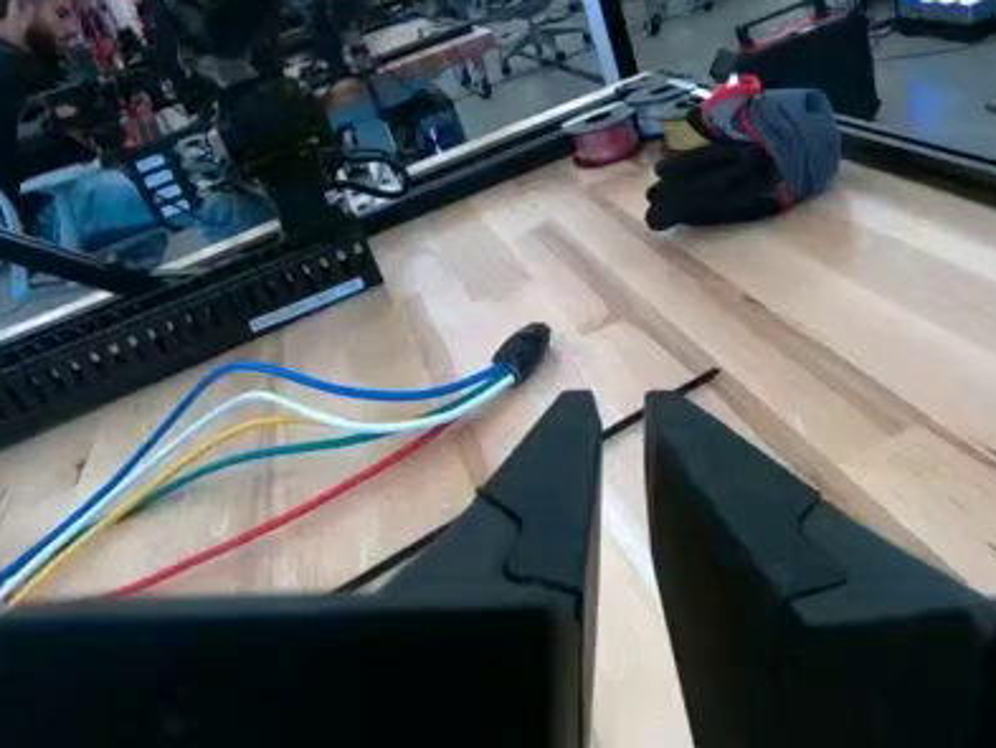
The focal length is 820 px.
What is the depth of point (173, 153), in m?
2.198
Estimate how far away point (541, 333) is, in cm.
45.5
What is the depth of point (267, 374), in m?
0.546
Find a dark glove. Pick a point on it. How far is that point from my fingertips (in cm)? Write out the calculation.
Where the fingertips would meet: at (636, 428), depth ~ 10.9 cm
Dark glove: at (718, 188), depth ~ 51.2 cm
Forward = object depth - fingertip depth = 51.2 - 10.9 = 40.3 cm
Right of the fingertips ~ 9.1 cm
Down from the fingertips ~ -8.2 cm
Total distance = sqrt(forward**2 + right**2 + down**2) = sqrt(40.3**2 + 9.1**2 + (-8.2)**2) = 42.1 cm
